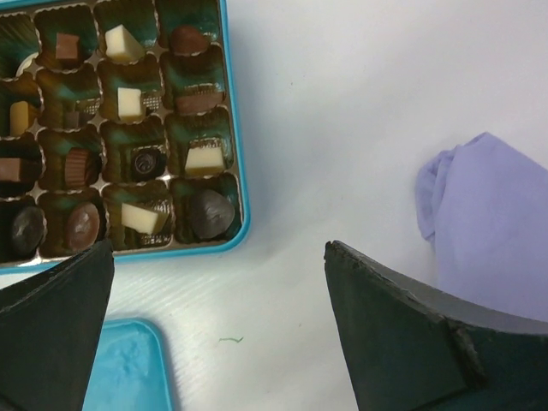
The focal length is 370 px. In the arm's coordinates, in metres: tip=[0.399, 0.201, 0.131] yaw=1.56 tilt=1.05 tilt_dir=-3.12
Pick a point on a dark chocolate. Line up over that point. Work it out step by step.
Dark chocolate: at (211, 213)
Where the gripper would land: (225, 253)
Offset right in the image ≈ -0.009 m
Offset up in the image ≈ 0.027 m
Image right, in the arm's axes = (cos(yaw), sin(yaw)) = (cos(1.56), sin(1.56)) = (0.011, 1.000)
Image up, in the arm's axes = (-sin(yaw), cos(yaw)) = (-1.000, 0.011)
Move = offset right · image right + offset up · image up = -0.009 · (0.011, 1.000) + 0.027 · (-1.000, 0.011) = (-0.027, -0.009) m
Target = tip + move = (0.399, 0.201) + (-0.027, -0.009) = (0.372, 0.192) m
Length of the move = √((-0.027)² + (-0.009)²) = 0.028 m
Already lined up (within 0.02 m)? 0.028 ≥ 0.02, so no
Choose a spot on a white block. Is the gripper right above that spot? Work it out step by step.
White block: at (126, 50)
Where the gripper would land: (225, 253)
Offset right in the image ≈ -0.070 m
Offset up in the image ≈ 0.141 m
Image right, in the arm's axes = (cos(yaw), sin(yaw)) = (cos(1.56), sin(1.56)) = (0.011, 1.000)
Image up, in the arm's axes = (-sin(yaw), cos(yaw)) = (-1.000, 0.011)
Move = offset right · image right + offset up · image up = -0.070 · (0.011, 1.000) + 0.141 · (-1.000, 0.011) = (-0.142, -0.068) m
Target = tip + move = (0.399, 0.201) + (-0.142, -0.068) = (0.257, 0.133) m
Length of the move = √((-0.142)² + (-0.068)²) = 0.157 m
Lined up (within 0.02 m)? 0.157 ≥ 0.02, so no
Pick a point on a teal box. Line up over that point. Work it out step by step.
Teal box: at (10, 68)
Where the gripper would land: (225, 253)
Offset right in the image ≈ -0.165 m
Offset up in the image ≈ 0.141 m
Image right, in the arm's axes = (cos(yaw), sin(yaw)) = (cos(1.56), sin(1.56)) = (0.011, 1.000)
Image up, in the arm's axes = (-sin(yaw), cos(yaw)) = (-1.000, 0.011)
Move = offset right · image right + offset up · image up = -0.165 · (0.011, 1.000) + 0.141 · (-1.000, 0.011) = (-0.143, -0.163) m
Target = tip + move = (0.399, 0.201) + (-0.143, -0.163) = (0.256, 0.038) m
Length of the move = √((-0.143)² + (-0.163)²) = 0.217 m
Already lined up (within 0.02 m)? 0.217 ≥ 0.02, so no
